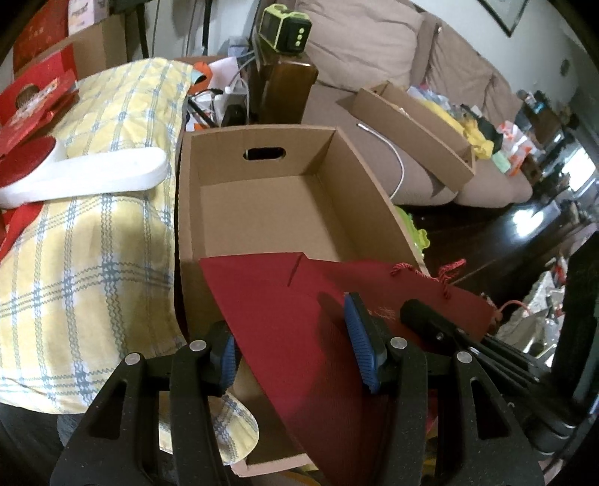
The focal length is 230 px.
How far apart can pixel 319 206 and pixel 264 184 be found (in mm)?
103

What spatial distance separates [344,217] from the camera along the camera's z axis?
363 mm

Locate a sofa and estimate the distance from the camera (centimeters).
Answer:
(374,56), 57.7 centimeters

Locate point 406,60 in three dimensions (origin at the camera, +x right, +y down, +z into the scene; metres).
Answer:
(0.434, -0.718, 0.631)

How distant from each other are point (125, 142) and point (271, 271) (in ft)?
0.46

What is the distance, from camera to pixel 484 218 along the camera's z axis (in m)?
1.23

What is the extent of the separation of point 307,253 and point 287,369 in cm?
25.6

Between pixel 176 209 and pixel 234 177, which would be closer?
pixel 176 209

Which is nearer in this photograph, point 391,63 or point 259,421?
point 259,421

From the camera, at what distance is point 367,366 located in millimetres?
74

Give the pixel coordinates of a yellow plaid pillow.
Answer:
[93,243]

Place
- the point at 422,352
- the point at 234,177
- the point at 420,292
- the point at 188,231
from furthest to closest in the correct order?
the point at 234,177, the point at 188,231, the point at 420,292, the point at 422,352

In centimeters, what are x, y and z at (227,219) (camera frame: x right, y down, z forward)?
(-10.6, -3.3, 34.1)

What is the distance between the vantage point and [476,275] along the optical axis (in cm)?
94.9

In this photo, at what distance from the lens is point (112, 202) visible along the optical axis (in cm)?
9.7

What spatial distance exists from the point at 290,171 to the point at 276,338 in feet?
1.14

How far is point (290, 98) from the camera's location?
34.1 cm

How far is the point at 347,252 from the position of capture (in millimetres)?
348

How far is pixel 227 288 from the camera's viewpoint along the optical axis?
0.375ft

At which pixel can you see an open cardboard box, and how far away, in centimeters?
(270, 202), 37.4 centimeters
